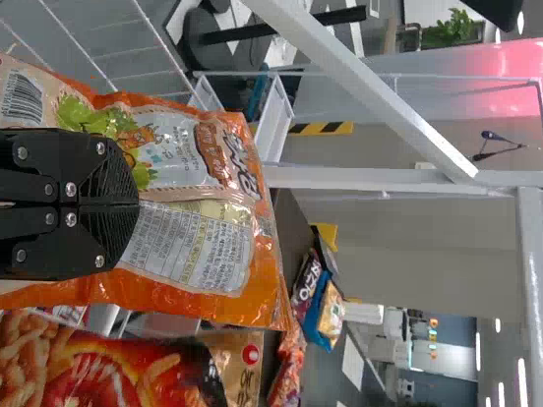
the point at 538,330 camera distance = 0.24 metres
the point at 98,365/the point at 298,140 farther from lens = the point at 298,140
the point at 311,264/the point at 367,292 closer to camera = the point at 311,264
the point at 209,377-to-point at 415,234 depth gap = 1.33 metres
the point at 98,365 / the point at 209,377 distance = 0.07 metres
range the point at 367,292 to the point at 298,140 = 0.90 metres
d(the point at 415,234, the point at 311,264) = 0.48 metres
